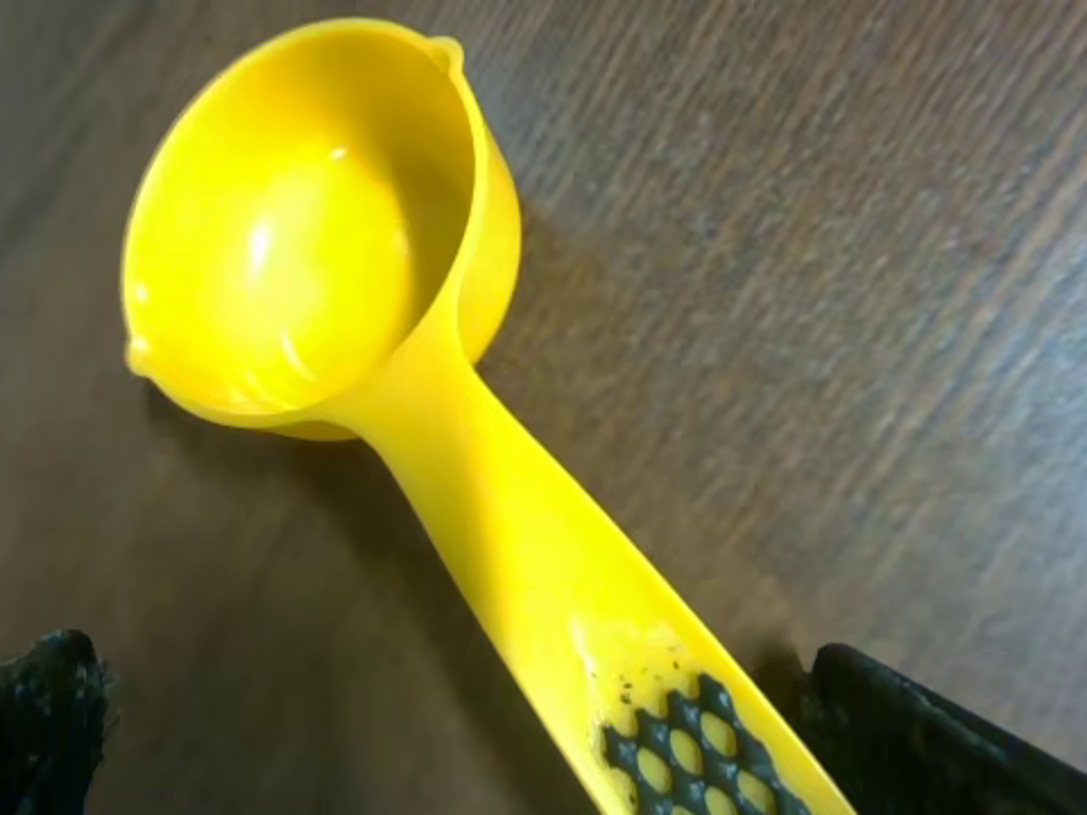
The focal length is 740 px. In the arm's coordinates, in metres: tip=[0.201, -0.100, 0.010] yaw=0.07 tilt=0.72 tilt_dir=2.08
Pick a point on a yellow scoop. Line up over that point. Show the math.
Yellow scoop: at (320, 263)
Going straight down, the gripper lands at: (510, 655)
Gap right in the picture ≈ -0.034 m
Gap up in the picture ≈ 0.070 m
Picture right, in the arm's axes = (cos(yaw), sin(yaw)) = (cos(0.07), sin(0.07)) = (0.998, 0.070)
Picture up, in the arm's axes = (-sin(yaw), cos(yaw)) = (-0.070, 0.998)
Move = gap right × picture right + gap up × picture up = -0.034 × (0.998, 0.070) + 0.070 × (-0.070, 0.998) = (-0.039, 0.067) m
Goal = tip + move = (0.201, -0.100) + (-0.039, 0.067) = (0.162, -0.033) m
Distance to move = √((-0.039)² + 0.067²) = 0.078 m
Lined up already (within 0.02 m)? 0.078 ≥ 0.02, so no
